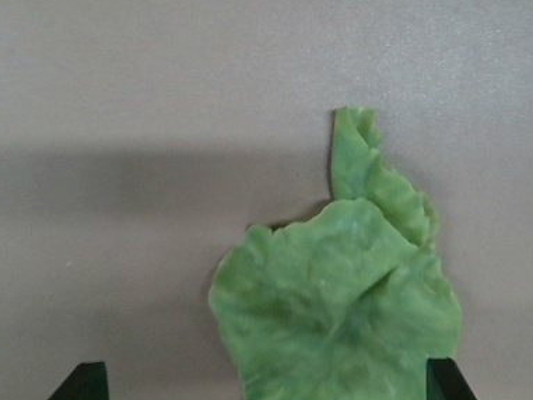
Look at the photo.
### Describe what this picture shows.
A crinkled, lettuce-like green leaf lies on a plain greyish-brown surface, with the dark tips of a gripper poking in at the bottom.

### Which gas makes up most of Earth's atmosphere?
Nitrogen

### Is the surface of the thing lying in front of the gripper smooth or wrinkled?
It is wrinkled, with creases and a wavy edge.

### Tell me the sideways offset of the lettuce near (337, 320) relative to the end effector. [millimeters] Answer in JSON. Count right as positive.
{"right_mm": 26}

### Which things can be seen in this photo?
A green leafy item that looks like lettuce, a plain greyish-brown surface, and two dark gripper tips at the bottom edge.

